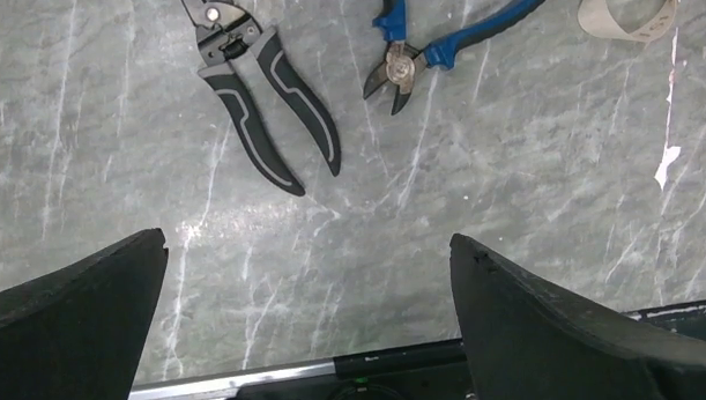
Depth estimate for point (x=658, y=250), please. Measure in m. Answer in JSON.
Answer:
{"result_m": 0.400}
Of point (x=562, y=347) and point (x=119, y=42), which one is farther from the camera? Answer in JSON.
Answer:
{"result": "point (x=119, y=42)"}
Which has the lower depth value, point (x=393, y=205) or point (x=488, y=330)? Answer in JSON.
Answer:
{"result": "point (x=488, y=330)"}
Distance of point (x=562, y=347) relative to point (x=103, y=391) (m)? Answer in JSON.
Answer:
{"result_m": 0.095}
